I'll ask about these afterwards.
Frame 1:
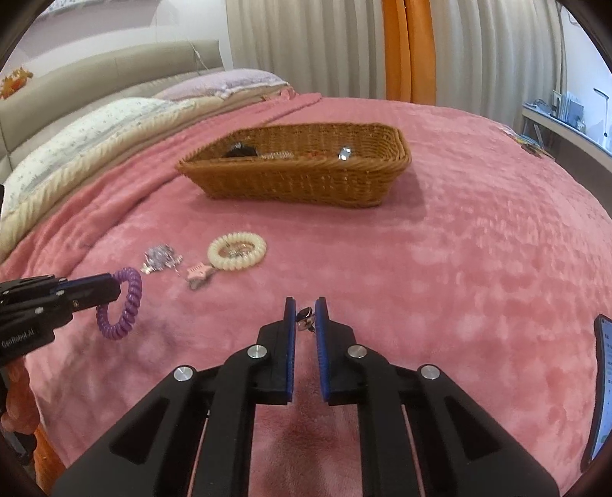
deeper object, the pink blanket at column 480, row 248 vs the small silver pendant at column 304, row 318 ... pink blanket
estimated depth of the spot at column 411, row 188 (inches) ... 10.8
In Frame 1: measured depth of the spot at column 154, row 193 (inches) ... 13.7
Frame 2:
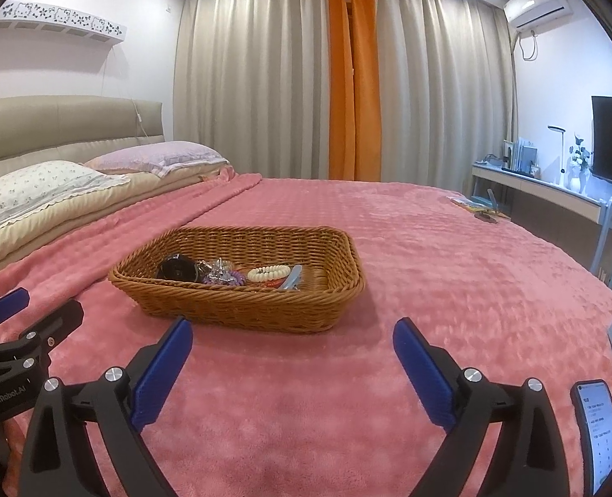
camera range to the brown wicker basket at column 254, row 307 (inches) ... 9.0
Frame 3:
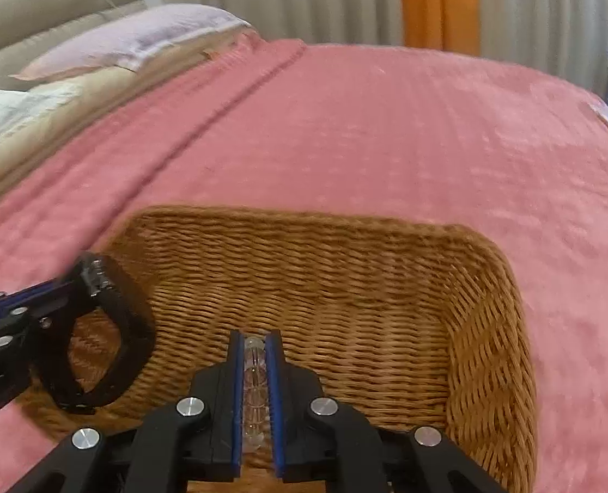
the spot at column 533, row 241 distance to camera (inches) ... 10.8
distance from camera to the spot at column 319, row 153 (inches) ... 16.5
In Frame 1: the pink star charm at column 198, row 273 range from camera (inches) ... 7.3
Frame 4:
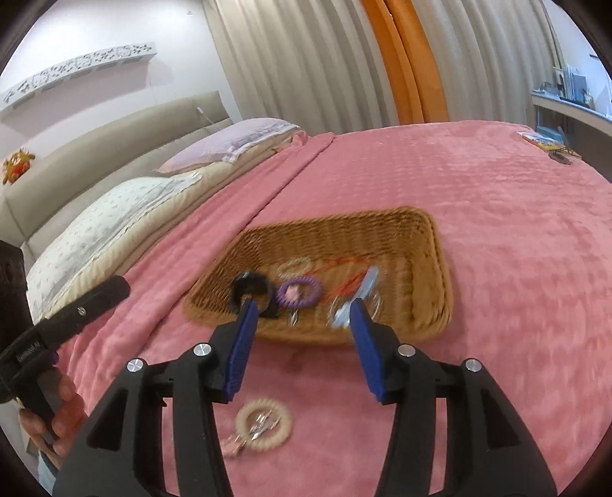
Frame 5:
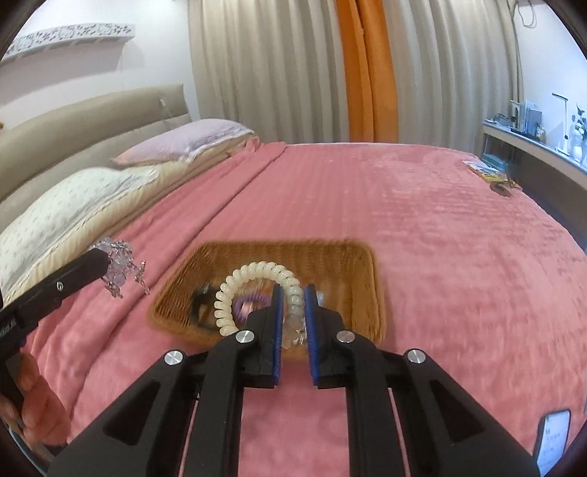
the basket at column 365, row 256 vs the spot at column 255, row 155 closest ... basket at column 365, row 256
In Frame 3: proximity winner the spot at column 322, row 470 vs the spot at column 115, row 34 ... spot at column 322, row 470
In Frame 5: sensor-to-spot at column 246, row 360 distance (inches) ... 2.8
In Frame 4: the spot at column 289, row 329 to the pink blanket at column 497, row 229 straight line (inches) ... 12.6
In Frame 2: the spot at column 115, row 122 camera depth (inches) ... 40.6
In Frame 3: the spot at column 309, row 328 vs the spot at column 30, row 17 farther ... spot at column 30, row 17
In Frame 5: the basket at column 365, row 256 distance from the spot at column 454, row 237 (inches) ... 9.7
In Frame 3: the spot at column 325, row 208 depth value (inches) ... 13.0
